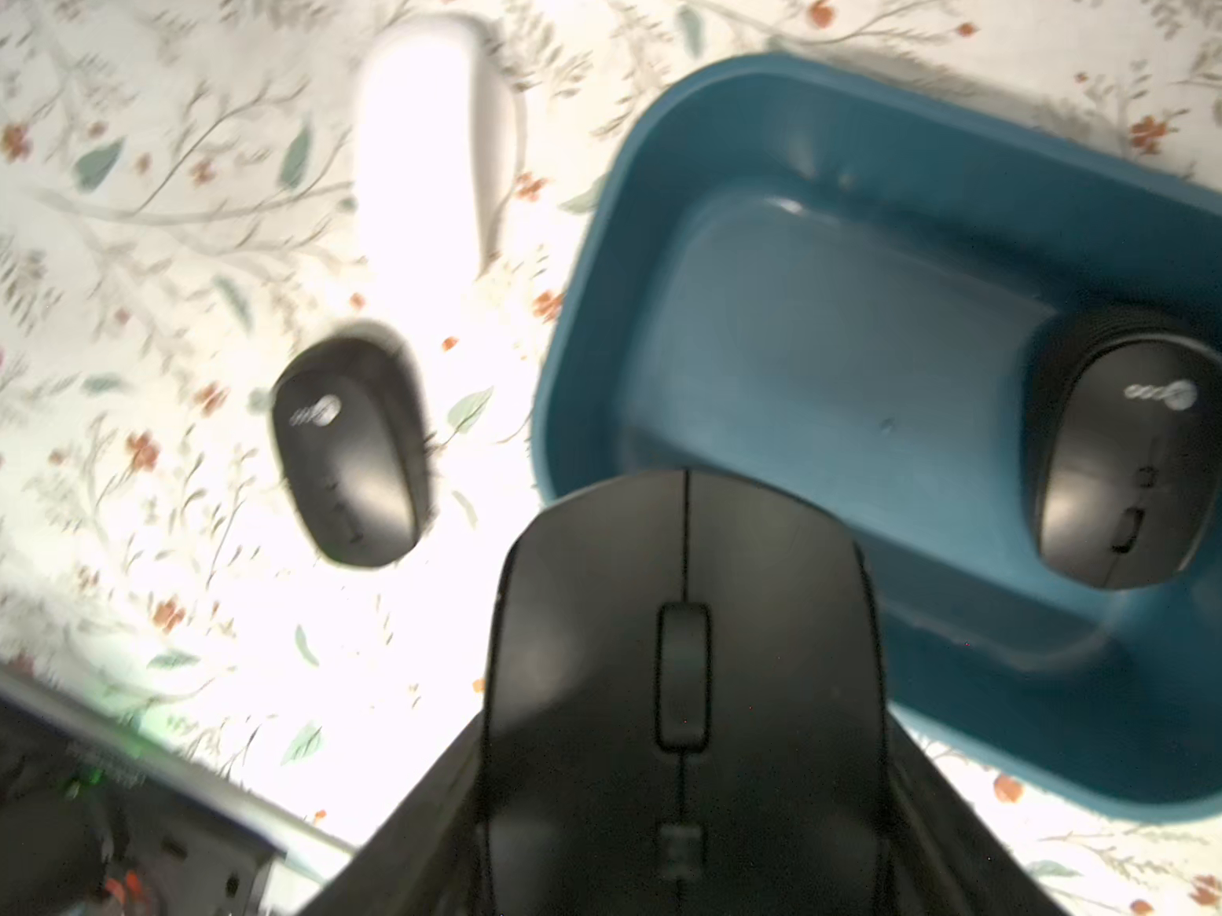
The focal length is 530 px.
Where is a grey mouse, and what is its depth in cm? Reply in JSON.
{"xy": [1133, 387], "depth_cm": 17.6}
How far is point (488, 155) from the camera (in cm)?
22.7
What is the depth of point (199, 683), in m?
0.263
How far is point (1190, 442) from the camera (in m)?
0.175
